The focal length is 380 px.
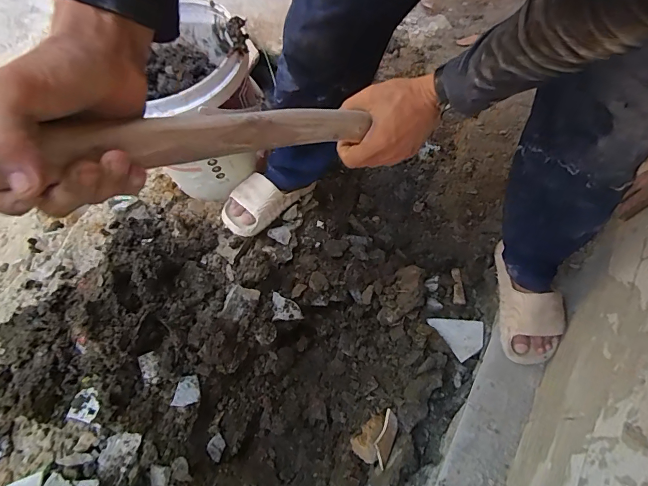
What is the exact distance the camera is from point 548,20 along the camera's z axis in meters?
0.320

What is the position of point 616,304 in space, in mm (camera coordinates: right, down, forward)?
(531, 112, 688)

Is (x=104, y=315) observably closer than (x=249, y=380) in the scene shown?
Yes

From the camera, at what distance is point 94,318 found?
2.321 feet

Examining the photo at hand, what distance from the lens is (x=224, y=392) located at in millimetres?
872

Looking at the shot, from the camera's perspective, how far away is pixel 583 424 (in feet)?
1.974

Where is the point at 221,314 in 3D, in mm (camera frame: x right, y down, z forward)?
(-229, 161, 851)

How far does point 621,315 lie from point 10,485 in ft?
3.704

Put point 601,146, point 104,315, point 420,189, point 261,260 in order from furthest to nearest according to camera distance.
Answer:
point 420,189
point 261,260
point 104,315
point 601,146

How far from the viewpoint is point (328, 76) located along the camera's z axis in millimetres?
661

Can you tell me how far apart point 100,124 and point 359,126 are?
0.274 metres

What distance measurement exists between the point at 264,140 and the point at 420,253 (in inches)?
31.59

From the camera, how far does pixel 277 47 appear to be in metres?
1.459

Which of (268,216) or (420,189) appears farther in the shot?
(420,189)

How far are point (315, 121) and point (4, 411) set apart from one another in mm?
874

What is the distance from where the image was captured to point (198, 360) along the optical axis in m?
0.821

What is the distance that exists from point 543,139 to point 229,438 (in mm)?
847

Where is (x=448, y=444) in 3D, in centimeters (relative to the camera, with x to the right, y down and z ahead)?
(24.7, 40.0, 75.4)

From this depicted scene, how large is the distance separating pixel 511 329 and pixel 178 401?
718mm

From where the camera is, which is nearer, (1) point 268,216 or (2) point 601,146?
(2) point 601,146

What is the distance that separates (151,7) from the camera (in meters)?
0.286

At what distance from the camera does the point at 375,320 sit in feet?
3.208

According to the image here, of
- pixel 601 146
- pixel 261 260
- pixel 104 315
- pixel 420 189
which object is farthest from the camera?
pixel 420 189
